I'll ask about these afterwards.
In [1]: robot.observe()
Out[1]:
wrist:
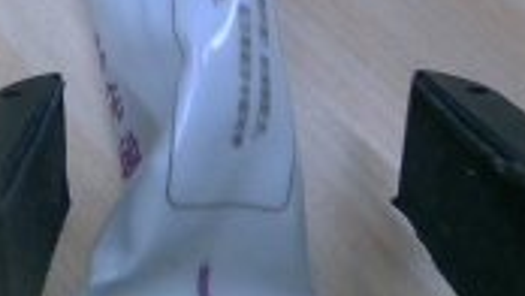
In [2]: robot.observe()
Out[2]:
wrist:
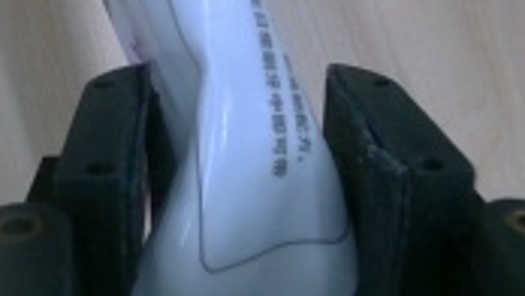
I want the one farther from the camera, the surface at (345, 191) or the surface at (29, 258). The surface at (345, 191), I'd say.
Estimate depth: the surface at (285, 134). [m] It's roughly 0.083 m from the lens.
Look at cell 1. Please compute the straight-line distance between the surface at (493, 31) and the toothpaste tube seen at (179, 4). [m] That's roughly 0.067 m.
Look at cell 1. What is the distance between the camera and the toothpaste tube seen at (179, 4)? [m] It's about 0.103 m away.
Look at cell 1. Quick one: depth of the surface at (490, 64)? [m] 0.133 m or so.
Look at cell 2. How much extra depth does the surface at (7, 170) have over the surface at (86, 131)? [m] Estimated 0.092 m.
